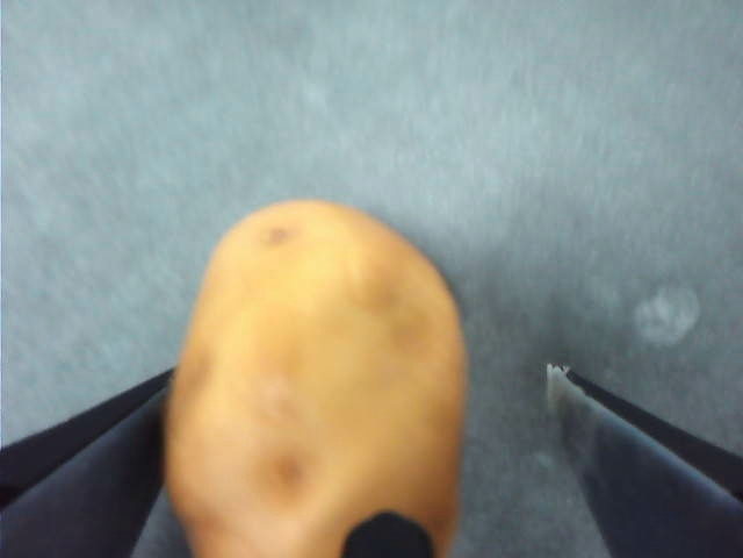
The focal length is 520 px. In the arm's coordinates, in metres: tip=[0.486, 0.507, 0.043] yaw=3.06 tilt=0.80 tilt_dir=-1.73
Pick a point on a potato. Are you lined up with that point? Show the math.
Potato: at (315, 372)
Spot straight below the gripper: (380, 378)
Offset right in the picture ≈ -0.015 m
Offset up in the picture ≈ -0.010 m
Picture right, in the arm's axes = (cos(yaw), sin(yaw)) = (cos(3.06), sin(3.06)) = (-0.997, 0.082)
Picture up, in the arm's axes = (-sin(yaw), cos(yaw)) = (-0.082, -0.997)
Move = offset right × picture right + offset up × picture up = -0.015 × (-0.997, 0.082) + (-0.010) × (-0.082, -0.997) = (0.016, 0.009) m
Goal = tip + move = (0.486, 0.507) + (0.016, 0.009) = (0.502, 0.516) m
Distance to move = √(0.016² + 0.009²) = 0.018 m
Lined up (within 0.02 m)? 0.018 < 0.02, so yes
